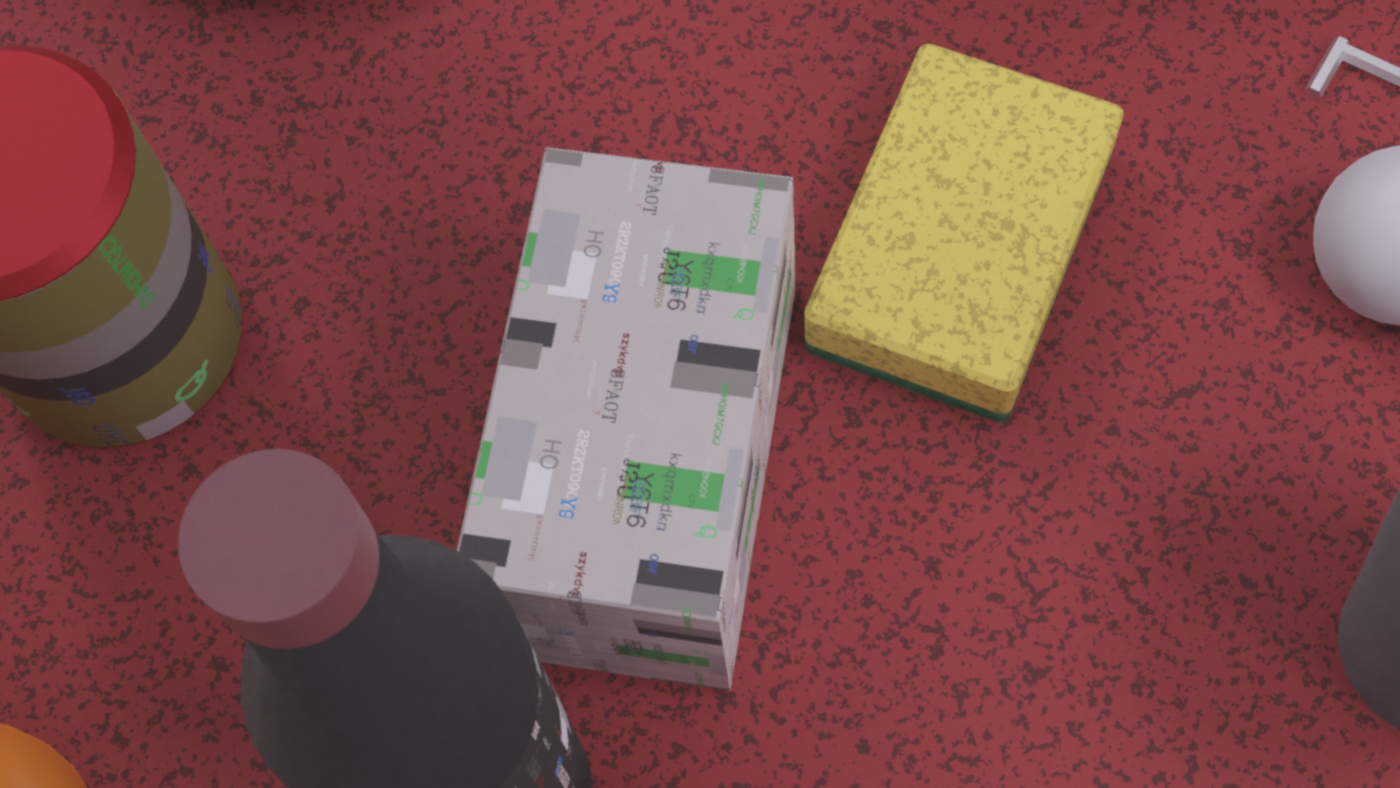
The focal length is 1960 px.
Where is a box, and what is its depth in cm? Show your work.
Pixel: (636, 413)
Edge pixels: (585, 668), (667, 162)
Apparent span = √((667 - 585)² + (668 - 162)²) = 513 px
Actual span ≈ 13.9 cm
Distance from the camera = focal length · actual span / apparent span = 1960 · 13.9 / 513 = 53.1 cm
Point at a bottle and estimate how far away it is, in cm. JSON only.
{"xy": [368, 641], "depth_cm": 34.8}
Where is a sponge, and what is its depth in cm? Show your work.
Pixel: (962, 232)
Edge pixels: (898, 386), (1020, 73)
Apparent span = √((1020 - 898)² + (386 - 73)²) = 336 px
Actual span ≈ 10.1 cm
Distance from the camera = focal length · actual span / apparent span = 1960 · 10.1 / 336 = 58.9 cm
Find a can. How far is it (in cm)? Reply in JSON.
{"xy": [100, 266], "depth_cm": 49.4}
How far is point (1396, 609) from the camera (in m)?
0.467
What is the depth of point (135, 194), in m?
0.497
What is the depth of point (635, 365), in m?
0.504
